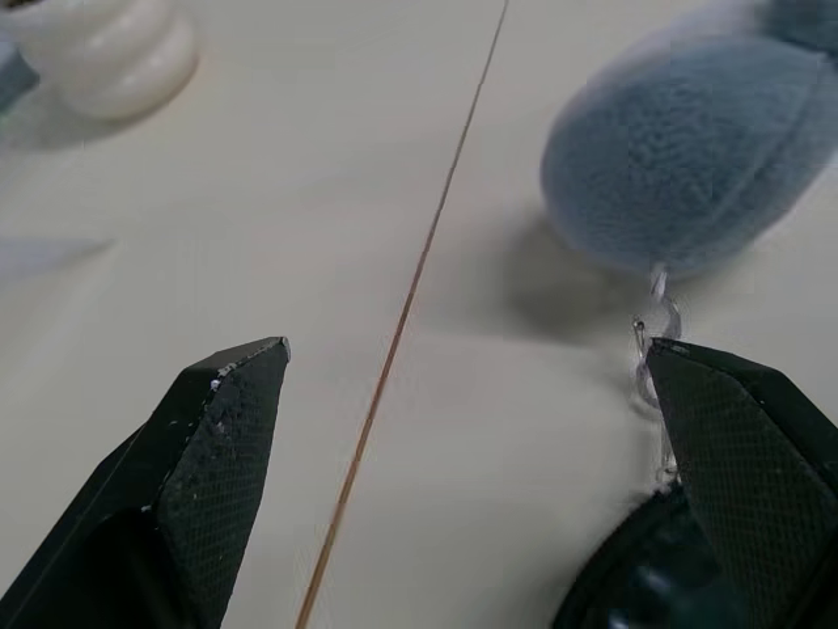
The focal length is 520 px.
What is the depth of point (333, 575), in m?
0.15
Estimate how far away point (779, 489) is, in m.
0.06
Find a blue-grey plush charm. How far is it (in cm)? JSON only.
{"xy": [678, 157], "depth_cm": 11.9}
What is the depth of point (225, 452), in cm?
7.2
